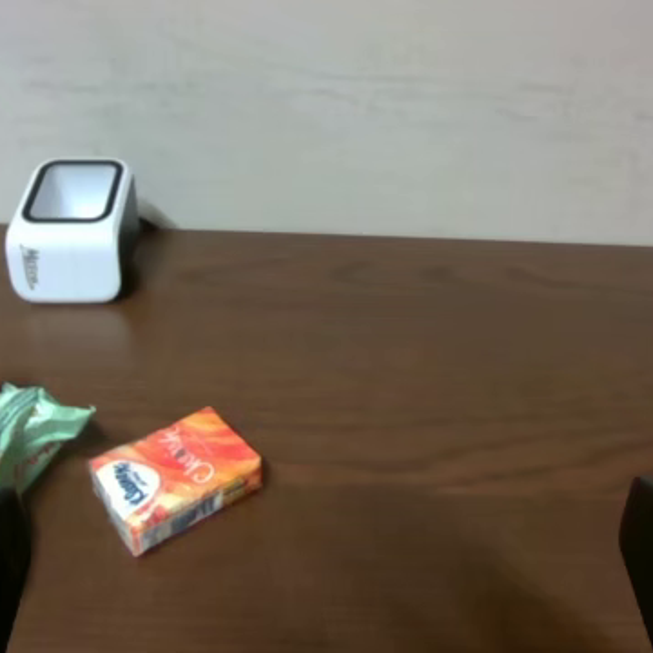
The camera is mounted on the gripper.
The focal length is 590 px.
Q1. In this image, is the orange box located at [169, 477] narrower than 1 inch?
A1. No.

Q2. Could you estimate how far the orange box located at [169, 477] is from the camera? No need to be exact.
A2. I'd say 29 centimeters.

